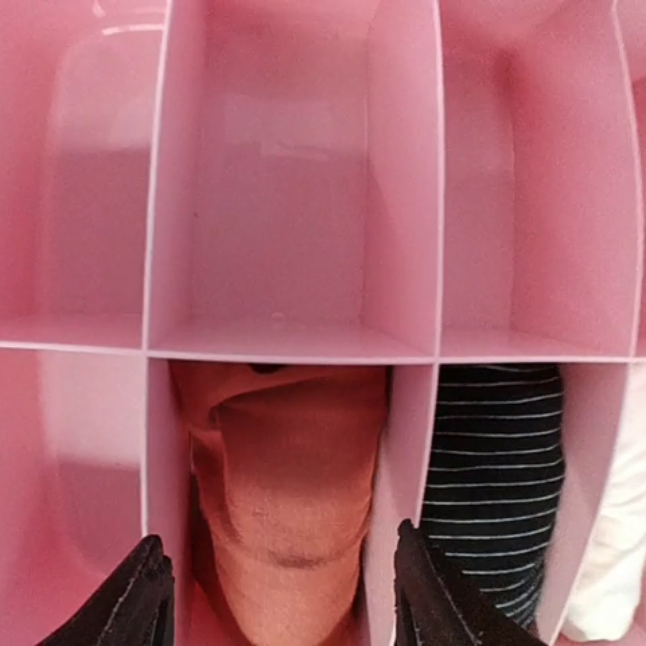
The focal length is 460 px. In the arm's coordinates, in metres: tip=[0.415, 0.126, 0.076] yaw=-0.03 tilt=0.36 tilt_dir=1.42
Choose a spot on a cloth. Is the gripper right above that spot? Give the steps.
Cloth: pixel (284, 440)
Spot straight below the gripper: (279, 517)
Error right in the picture ≈ 0.001 m
Error up in the picture ≈ 0.021 m
Picture right, in the arm's axes = (cos(yaw), sin(yaw)) = (cos(-0.03), sin(-0.03)) = (1.000, -0.030)
Picture up, in the arm's axes = (-sin(yaw), cos(yaw)) = (0.030, 1.000)
Move = error right · picture right + error up · picture up = 0.001 · (1.000, -0.030) + 0.021 · (0.030, 1.000) = (0.002, 0.021) m
Goal = tip + move = (0.415, 0.126) + (0.002, 0.021) = (0.417, 0.147) m
Distance to move = √(0.002² + 0.021²) = 0.021 m
Lined up (within 0.02 m)? 0.021 ≥ 0.02, so no
